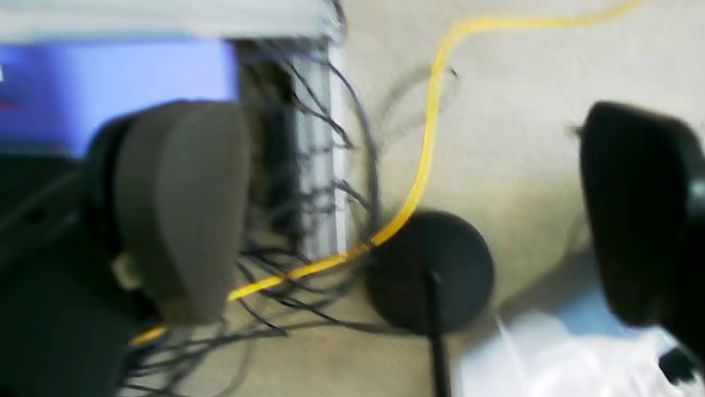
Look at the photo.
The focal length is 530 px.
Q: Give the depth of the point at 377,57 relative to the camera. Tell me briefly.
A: Approximately 83.1 centimeters.
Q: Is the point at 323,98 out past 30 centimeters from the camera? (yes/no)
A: Yes
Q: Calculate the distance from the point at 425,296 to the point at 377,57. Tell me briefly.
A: roughly 38.4 centimeters
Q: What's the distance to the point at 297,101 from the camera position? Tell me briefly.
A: Approximately 81.1 centimeters.
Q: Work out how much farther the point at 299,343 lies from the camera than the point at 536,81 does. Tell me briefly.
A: 19.7 centimeters.
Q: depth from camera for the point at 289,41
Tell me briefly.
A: Maybe 78.9 centimeters.
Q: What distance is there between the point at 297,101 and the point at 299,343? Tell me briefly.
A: Around 45.9 centimeters, point to point.
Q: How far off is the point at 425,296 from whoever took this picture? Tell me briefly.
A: About 84.1 centimeters.
